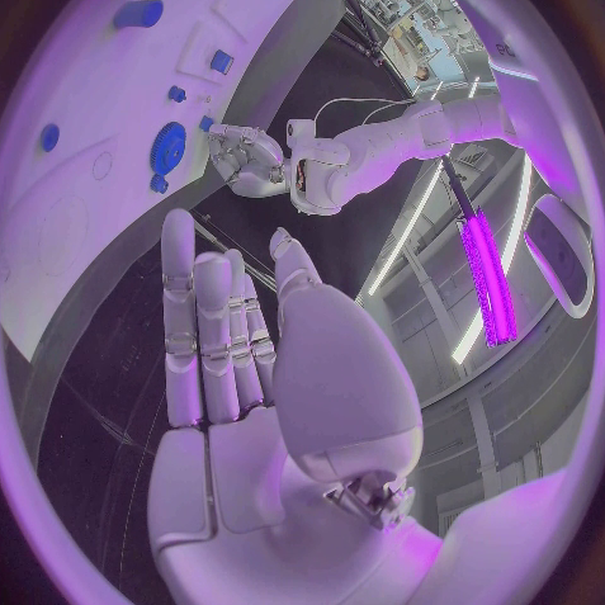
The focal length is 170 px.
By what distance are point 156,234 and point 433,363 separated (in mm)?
2882

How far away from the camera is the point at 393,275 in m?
3.214

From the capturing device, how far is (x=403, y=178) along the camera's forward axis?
117.1 cm

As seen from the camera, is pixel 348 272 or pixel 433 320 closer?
pixel 348 272

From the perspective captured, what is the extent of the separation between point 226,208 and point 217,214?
0.232 feet

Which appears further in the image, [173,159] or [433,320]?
[433,320]

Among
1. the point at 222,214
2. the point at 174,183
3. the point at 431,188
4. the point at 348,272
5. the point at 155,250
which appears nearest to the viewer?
the point at 174,183

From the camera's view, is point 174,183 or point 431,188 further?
point 431,188

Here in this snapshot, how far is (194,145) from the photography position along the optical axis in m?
0.209

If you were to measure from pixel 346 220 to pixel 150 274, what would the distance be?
51.21 inches

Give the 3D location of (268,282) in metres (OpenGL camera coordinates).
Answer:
(-0.223, 0.107, -1.102)

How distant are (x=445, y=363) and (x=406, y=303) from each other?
1.107 metres

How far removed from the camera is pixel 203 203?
3.063 feet

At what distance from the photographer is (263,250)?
1.171 meters

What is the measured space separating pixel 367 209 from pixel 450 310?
2.036 m

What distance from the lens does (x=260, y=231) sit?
1117 millimetres

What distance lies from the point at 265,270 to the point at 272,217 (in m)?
0.297

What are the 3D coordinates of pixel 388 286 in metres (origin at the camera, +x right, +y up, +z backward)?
(1.753, 0.267, -3.224)

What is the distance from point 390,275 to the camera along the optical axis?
10.736 feet

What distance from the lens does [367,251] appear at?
1374 millimetres

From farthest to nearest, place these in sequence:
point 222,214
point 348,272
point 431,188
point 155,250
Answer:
point 431,188
point 348,272
point 222,214
point 155,250

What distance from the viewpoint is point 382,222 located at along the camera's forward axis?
129.6 centimetres

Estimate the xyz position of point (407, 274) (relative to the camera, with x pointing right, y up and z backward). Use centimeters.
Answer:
(202.0, 42.7, -291.6)
